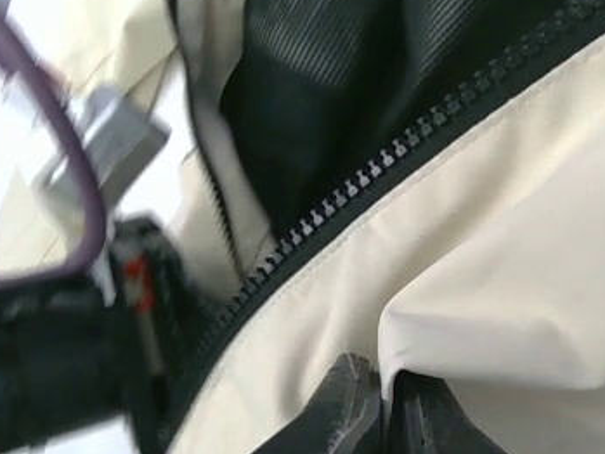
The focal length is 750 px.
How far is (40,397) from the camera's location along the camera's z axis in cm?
28.7

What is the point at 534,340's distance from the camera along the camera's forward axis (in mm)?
130

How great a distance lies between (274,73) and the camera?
368 mm

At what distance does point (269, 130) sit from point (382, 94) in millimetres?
61

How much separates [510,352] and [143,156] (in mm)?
194

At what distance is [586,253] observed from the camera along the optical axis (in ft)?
0.42

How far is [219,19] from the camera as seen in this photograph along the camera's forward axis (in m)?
0.41

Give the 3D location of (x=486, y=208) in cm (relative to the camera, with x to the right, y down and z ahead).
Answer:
(3.4, -0.3, 13.5)

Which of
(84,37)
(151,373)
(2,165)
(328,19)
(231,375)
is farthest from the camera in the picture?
(2,165)

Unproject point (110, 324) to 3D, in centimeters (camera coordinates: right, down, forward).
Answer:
(-7.1, 3.7, 29.0)

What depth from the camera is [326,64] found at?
0.35 meters

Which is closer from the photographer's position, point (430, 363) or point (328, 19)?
point (430, 363)

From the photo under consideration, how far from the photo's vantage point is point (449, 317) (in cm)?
12.7

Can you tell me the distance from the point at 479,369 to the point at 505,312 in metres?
0.01

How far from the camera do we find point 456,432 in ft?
0.33

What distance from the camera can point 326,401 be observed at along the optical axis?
4.60 inches

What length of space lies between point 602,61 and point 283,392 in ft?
0.29

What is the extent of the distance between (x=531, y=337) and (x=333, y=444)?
50 millimetres

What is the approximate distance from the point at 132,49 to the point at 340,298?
0.39 metres

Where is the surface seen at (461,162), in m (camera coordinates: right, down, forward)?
(0.029, -0.012, 0.134)

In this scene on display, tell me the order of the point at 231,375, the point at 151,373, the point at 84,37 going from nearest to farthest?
the point at 231,375 → the point at 151,373 → the point at 84,37

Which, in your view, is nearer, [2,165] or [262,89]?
[262,89]

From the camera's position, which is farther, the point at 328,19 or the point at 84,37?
the point at 84,37
